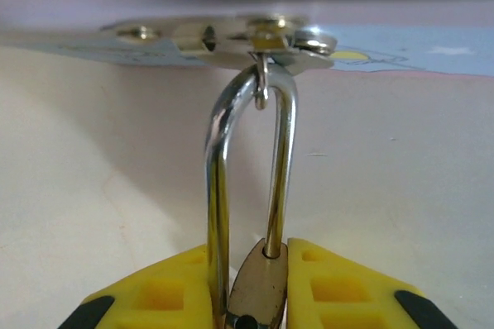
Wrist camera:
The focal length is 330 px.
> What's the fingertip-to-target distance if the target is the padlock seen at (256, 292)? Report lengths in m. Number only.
0.017
